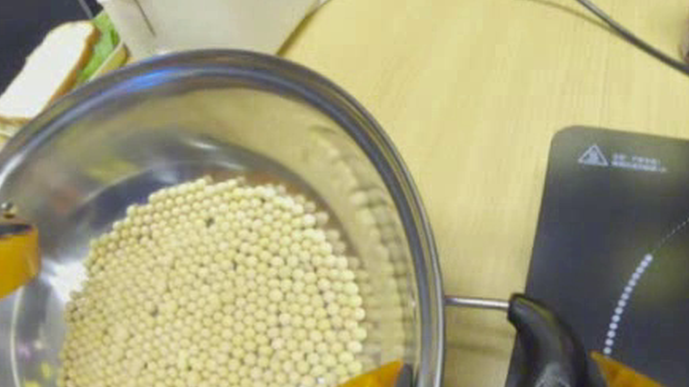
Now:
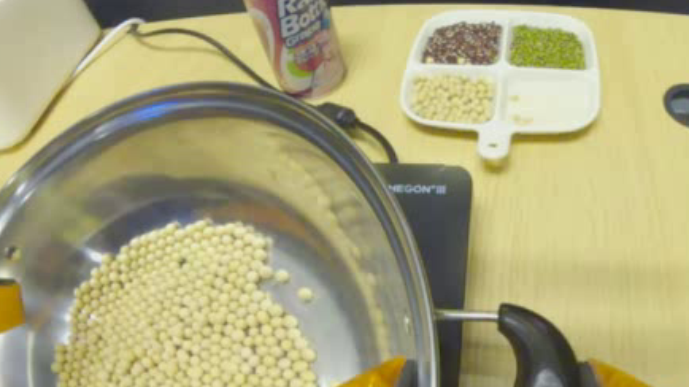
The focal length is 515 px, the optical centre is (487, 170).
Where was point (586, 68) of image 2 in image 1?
out of view
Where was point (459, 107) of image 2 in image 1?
out of view
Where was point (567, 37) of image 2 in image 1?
out of view
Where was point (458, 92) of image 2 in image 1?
out of view
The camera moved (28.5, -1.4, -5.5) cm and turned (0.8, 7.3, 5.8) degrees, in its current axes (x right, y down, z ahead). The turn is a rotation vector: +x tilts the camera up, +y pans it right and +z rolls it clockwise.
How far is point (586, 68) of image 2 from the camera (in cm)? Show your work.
Match in image 1: out of view, so can't triangulate
Depth ≈ 41.5 cm
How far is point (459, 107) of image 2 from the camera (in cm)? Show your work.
Match in image 1: out of view, so can't triangulate
Depth ≈ 39.4 cm
